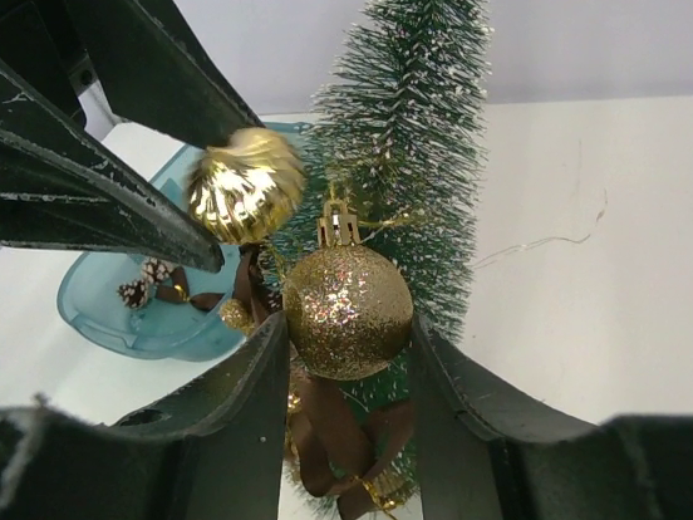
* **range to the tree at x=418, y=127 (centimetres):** 18.2
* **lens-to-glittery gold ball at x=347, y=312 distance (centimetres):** 12.3
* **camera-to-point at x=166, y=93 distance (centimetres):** 16.9
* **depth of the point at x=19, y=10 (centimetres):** 15.2
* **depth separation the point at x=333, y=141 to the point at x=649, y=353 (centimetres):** 23.8
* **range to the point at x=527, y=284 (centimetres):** 50.8
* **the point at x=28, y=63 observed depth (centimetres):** 16.1
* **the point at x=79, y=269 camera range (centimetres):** 59.7
